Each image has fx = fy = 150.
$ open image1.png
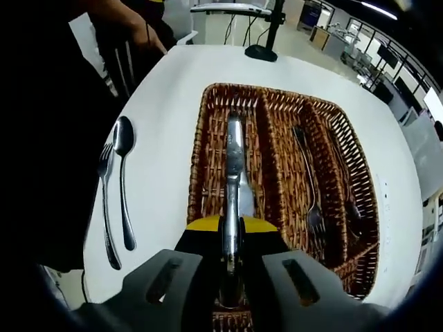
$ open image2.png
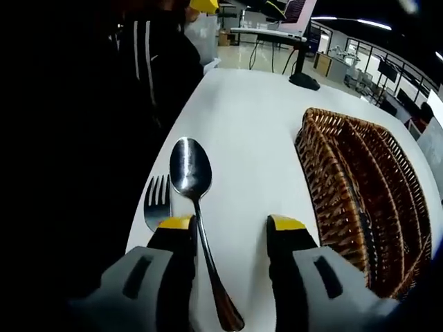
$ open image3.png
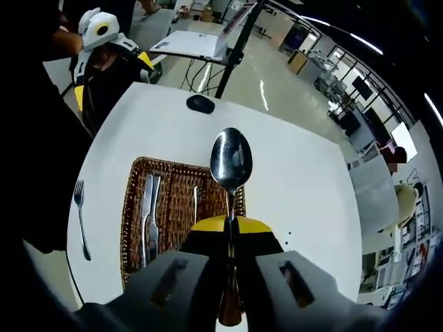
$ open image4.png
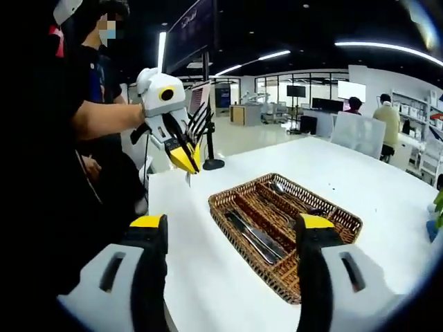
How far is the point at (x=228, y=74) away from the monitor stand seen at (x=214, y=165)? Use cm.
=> 631.3
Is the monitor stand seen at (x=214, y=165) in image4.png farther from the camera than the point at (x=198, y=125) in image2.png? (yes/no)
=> Yes
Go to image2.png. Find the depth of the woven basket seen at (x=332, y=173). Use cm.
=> 10.8
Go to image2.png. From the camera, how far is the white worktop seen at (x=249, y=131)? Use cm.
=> 20.5
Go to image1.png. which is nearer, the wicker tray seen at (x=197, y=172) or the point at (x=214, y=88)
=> wicker tray seen at (x=197, y=172)
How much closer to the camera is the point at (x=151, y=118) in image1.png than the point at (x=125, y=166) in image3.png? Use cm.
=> 7.7
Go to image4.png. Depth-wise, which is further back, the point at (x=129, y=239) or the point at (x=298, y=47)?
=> point at (x=298, y=47)
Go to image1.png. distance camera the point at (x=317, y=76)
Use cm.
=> 36.1
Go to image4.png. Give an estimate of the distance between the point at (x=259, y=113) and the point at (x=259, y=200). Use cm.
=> 560.4
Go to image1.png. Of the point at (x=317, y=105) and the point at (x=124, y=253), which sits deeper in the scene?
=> point at (x=317, y=105)
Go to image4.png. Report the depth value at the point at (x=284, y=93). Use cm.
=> 555.8
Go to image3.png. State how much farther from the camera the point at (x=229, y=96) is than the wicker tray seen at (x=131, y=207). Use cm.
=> 177.8
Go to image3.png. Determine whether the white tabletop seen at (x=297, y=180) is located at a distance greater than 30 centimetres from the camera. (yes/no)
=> Yes
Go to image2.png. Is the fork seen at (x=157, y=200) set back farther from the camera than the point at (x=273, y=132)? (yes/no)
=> No
